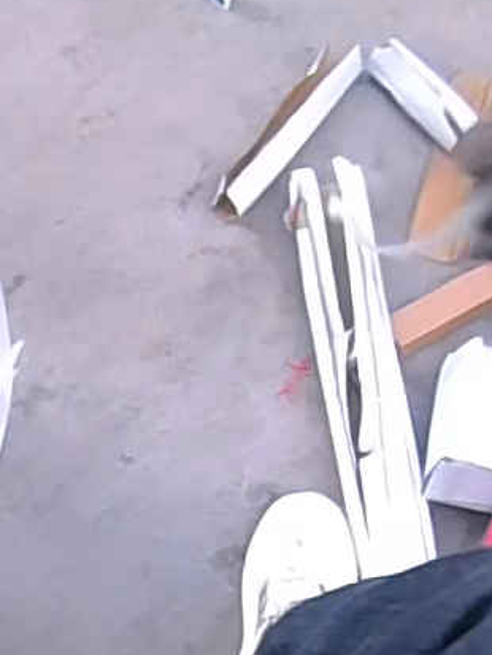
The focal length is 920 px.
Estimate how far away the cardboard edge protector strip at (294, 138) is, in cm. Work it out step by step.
Opposite edges: (357, 46), (225, 214)
Real size ~ 25.0 cm
Apparent size = sqrt((357 - 225)**2 + (214 - 46)**2) = 214 px
Depth = focal length * real size / apparent size = 920 * 25.0 / 214 = 107.5 cm
